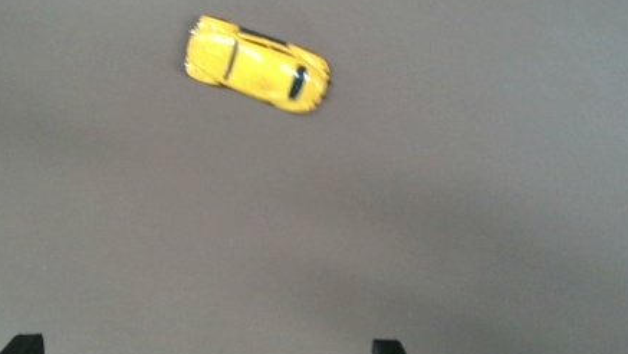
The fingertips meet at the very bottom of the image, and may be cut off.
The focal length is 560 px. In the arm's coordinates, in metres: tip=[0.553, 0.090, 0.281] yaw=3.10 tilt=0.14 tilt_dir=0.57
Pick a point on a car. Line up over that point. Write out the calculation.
Car: pixel (257, 66)
Going straight down, the gripper lands at: (273, 153)
Offset right in the image ~ -0.009 m
Offset up in the image ~ 0.070 m
Image right, in the arm's axes = (cos(yaw), sin(yaw)) = (cos(3.10), sin(3.10)) = (-0.999, 0.042)
Image up, in the arm's axes = (-sin(yaw), cos(yaw)) = (-0.042, -0.999)
Move = offset right * image right + offset up * image up = -0.009 * (-0.999, 0.042) + 0.070 * (-0.042, -0.999) = (0.006, -0.070) m
New position = tip + move = (0.553, 0.090) + (0.006, -0.070) = (0.559, 0.020) m
Length of the move = sqrt(0.006**2 + (-0.070)**2) = 0.070 m
Lined up to begin with (within 0.02 m)? 0.070 >= 0.02, so no
